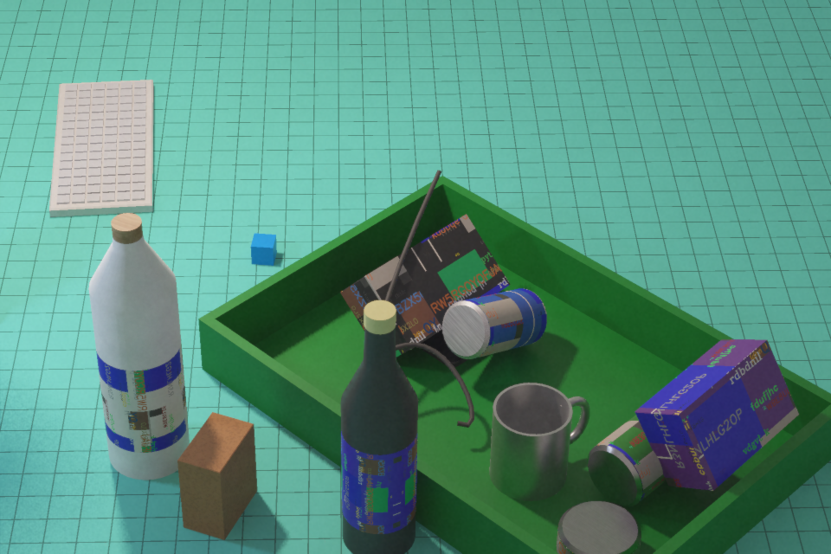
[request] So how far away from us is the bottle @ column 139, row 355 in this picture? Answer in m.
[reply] 1.9
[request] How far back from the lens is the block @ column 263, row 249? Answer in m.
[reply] 2.2
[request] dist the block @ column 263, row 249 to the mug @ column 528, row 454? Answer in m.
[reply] 0.5
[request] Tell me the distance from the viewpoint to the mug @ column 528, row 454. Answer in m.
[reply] 1.9
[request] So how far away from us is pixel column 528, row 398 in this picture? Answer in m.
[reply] 2.0
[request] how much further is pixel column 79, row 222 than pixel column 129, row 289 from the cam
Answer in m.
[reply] 0.5
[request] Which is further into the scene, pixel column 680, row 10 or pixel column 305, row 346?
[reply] pixel column 680, row 10
